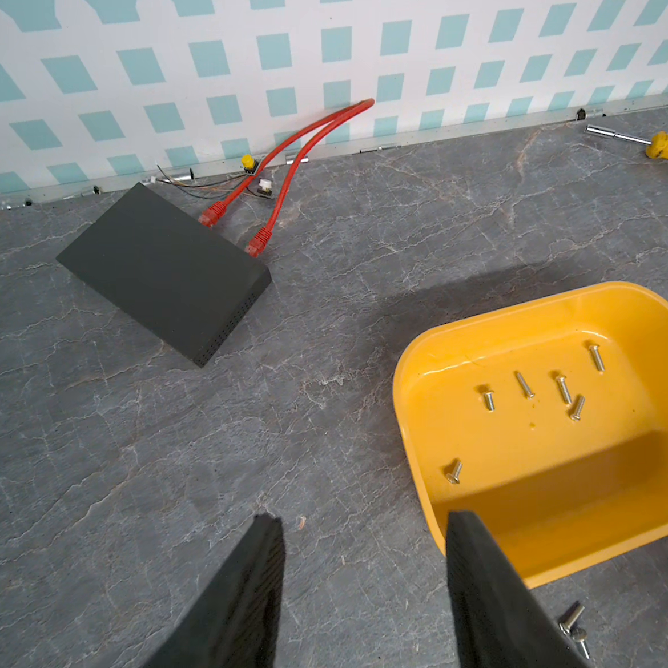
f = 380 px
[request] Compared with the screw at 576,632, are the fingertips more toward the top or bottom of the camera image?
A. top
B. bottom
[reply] A. top
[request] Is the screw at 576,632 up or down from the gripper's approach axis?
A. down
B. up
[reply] A. down
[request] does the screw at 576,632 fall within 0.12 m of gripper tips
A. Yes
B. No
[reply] B. No
